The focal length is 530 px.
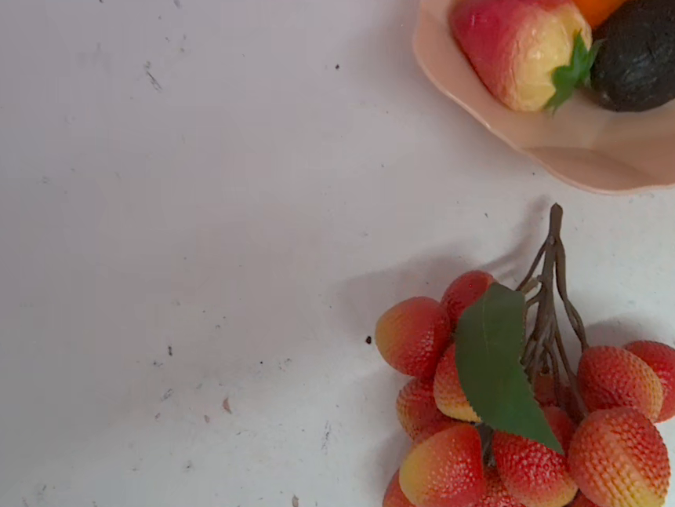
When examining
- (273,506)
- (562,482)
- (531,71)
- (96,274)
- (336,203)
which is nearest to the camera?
(562,482)

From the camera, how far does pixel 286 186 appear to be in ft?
1.083

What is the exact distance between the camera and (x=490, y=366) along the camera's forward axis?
0.201m

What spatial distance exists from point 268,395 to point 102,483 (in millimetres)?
99

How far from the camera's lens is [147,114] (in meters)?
0.366

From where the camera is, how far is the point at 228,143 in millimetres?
347

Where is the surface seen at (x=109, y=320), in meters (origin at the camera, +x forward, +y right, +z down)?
(0.341, -0.126, 0.037)

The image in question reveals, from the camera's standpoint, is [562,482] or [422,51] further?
[422,51]

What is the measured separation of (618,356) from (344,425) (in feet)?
0.487

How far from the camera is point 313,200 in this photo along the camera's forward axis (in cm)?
32.4

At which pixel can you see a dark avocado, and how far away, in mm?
(655, 41), 235 mm

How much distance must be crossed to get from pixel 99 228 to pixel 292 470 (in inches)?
7.08

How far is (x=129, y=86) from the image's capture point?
0.374 m

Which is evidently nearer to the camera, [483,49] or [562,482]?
[562,482]

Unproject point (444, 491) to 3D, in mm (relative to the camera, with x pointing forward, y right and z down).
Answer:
(211, 45, 92)

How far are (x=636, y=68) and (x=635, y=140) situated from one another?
35 mm

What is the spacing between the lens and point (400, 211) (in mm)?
308

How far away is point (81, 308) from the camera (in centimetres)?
34.7
